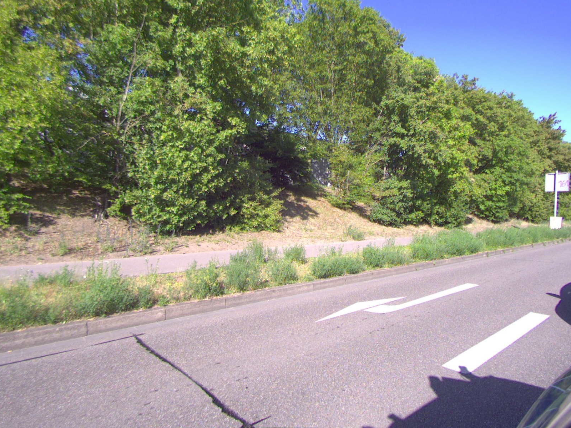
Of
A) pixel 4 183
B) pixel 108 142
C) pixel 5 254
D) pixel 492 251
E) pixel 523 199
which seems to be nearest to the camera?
pixel 5 254

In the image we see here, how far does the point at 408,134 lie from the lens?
17.8 metres

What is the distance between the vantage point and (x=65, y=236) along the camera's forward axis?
888cm

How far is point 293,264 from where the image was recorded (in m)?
8.18

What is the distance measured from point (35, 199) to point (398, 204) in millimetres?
15096

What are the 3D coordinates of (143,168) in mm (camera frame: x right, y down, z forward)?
(-4064, -1261, 10033)

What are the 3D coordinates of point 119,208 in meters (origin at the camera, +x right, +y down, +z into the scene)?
(-4.87, -0.14, 10.24)

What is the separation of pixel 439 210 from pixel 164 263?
18.4m

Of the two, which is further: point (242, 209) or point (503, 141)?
point (503, 141)

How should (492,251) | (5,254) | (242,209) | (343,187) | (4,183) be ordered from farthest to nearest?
(343,187)
(492,251)
(242,209)
(4,183)
(5,254)

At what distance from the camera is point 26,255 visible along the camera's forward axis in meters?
7.52

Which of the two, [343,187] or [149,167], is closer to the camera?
[149,167]

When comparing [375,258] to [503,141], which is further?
[503,141]

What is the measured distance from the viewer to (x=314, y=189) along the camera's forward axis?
2035cm

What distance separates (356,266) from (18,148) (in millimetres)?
8057

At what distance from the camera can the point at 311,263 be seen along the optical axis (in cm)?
784

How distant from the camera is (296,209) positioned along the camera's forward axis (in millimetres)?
16230

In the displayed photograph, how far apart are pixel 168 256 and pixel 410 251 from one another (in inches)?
254

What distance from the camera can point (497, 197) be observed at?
27.5m

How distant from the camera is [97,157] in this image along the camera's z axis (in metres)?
10.1

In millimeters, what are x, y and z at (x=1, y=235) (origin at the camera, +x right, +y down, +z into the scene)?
(-6654, 492, 8131)

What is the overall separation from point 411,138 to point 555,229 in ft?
34.1

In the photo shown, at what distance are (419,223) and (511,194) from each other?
1285 centimetres
